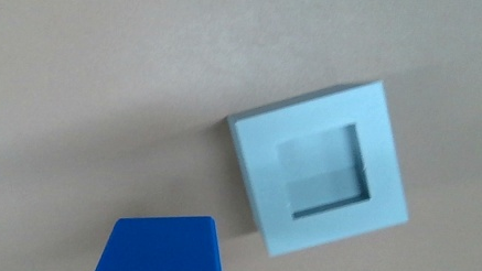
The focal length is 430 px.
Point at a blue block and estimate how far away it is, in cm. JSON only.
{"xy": [318, 159], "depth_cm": 27.2}
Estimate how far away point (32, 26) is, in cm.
32.4
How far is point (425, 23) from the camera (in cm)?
31.7
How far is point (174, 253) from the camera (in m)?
0.159
